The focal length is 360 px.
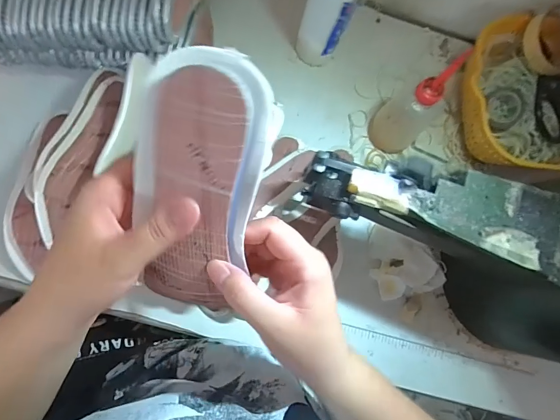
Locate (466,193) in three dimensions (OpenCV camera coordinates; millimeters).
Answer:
(169, -14, 336)

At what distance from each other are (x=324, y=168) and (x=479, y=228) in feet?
0.49

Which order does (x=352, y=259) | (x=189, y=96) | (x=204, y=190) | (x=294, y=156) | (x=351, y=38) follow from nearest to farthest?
(x=189, y=96), (x=204, y=190), (x=294, y=156), (x=352, y=259), (x=351, y=38)

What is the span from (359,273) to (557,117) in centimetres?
34.0

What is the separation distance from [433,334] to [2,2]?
635 millimetres

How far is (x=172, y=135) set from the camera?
20.8cm

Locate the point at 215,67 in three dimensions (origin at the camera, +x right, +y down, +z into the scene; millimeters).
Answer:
(-35, -75, 195)

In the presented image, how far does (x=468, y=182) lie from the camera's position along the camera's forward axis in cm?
33.9

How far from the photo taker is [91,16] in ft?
1.20

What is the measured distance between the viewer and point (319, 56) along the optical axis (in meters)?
0.51

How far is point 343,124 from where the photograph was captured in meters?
0.53

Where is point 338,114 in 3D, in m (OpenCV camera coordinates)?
(0.083, -0.134, 0.530)

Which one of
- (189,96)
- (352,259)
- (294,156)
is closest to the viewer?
(189,96)

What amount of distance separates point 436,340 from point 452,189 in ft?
0.88

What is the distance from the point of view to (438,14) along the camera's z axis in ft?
1.80

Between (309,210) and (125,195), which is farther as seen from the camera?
(309,210)

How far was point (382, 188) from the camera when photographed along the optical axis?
0.32m

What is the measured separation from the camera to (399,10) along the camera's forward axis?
1.842ft

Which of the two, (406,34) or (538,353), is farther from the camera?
(406,34)

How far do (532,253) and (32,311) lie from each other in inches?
16.01

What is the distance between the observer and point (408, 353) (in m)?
0.49

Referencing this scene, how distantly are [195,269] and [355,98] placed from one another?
396 mm

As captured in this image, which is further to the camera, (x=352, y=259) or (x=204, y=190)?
(x=352, y=259)
